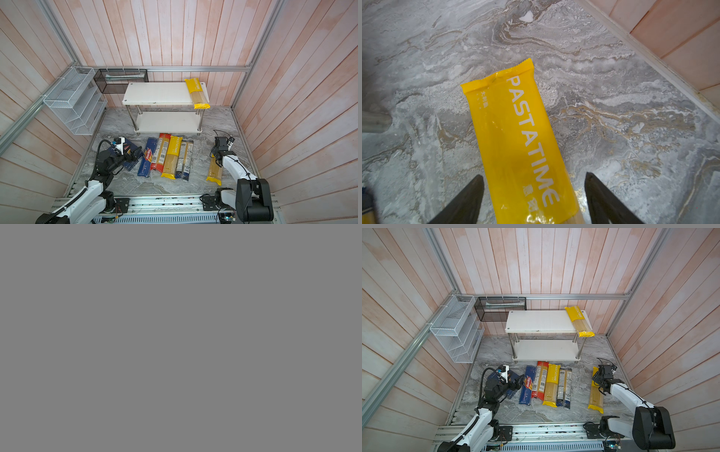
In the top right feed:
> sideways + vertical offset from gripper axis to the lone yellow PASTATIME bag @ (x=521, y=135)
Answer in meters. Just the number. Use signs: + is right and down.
-0.011, -0.005
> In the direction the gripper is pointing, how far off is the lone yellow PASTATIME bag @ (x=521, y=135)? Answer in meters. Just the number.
0.045
